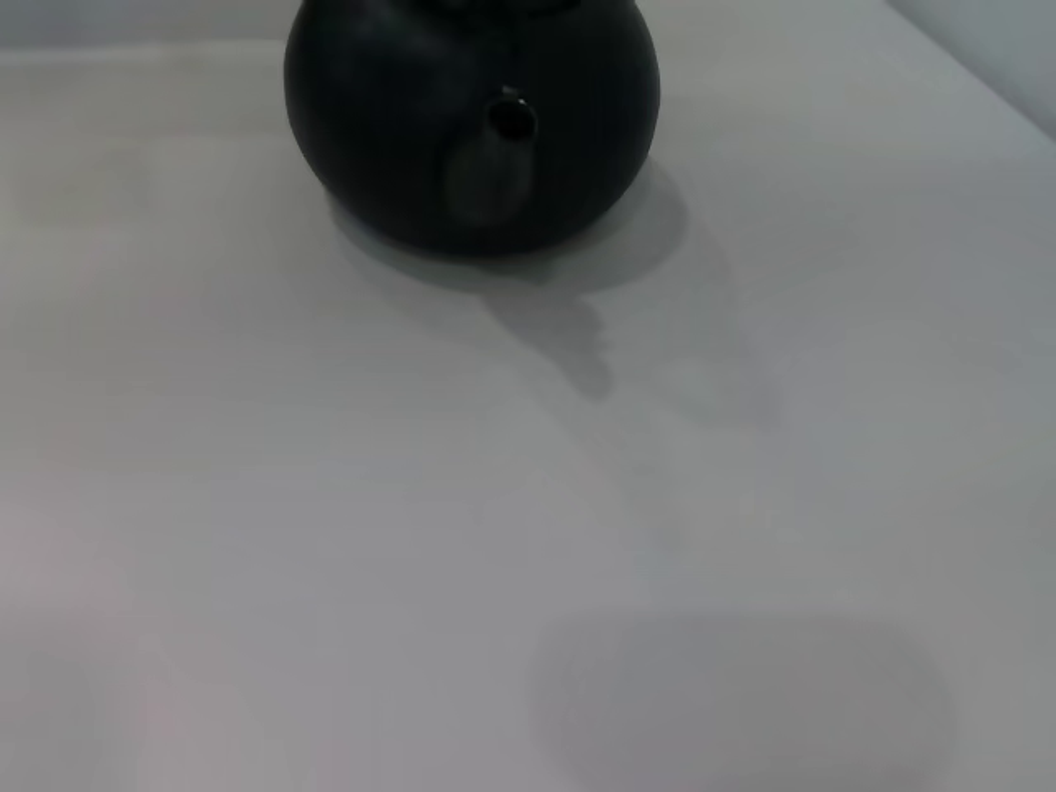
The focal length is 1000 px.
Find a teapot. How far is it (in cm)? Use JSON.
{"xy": [419, 152], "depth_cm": 30.7}
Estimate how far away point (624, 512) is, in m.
0.281
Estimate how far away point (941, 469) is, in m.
0.304
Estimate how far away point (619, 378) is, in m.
0.320
